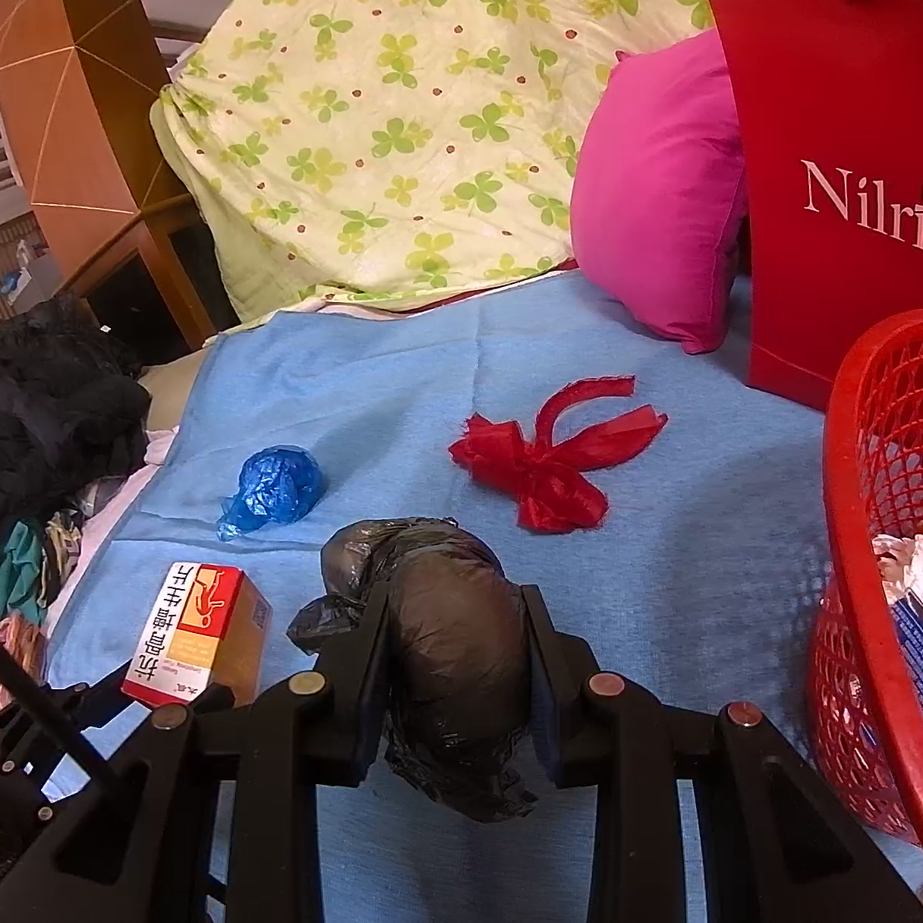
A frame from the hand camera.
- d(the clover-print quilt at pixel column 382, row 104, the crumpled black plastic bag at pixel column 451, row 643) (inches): 42.1
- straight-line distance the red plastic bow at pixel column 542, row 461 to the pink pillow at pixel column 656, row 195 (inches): 11.3
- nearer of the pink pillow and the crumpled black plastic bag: crumpled black plastic bag
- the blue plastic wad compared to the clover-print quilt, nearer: blue plastic wad
